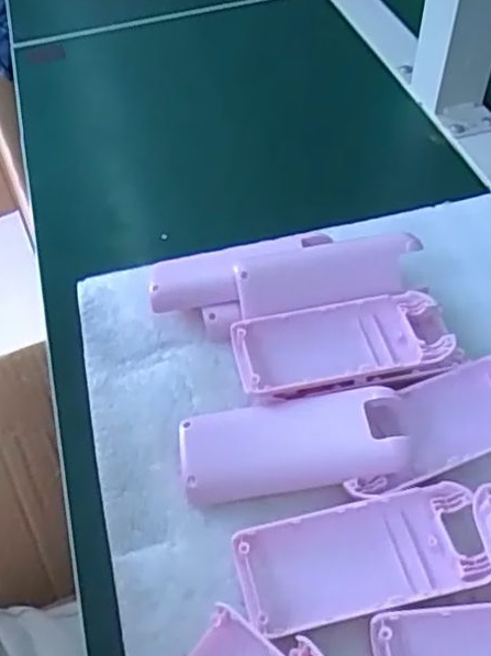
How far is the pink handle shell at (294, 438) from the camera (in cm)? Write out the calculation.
Edges: (181, 478), (409, 440)
True size ≈ 10.8 cm
Apparent size = √((409 − 181)² + (478 − 440)²) = 231 px
Focal length ≈ 690 px
Depth = focal length × true size ÷ apparent size = 690 × 10.8 ÷ 231 = 32.3 cm
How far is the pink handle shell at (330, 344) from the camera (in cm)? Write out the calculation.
Edges: (239, 371), (455, 335)
True size ≈ 11.0 cm
Apparent size = √((455 − 239)² + (371 − 335)²) = 219 px
Depth = focal length × true size ÷ apparent size = 690 × 11.0 ÷ 219 = 34.7 cm
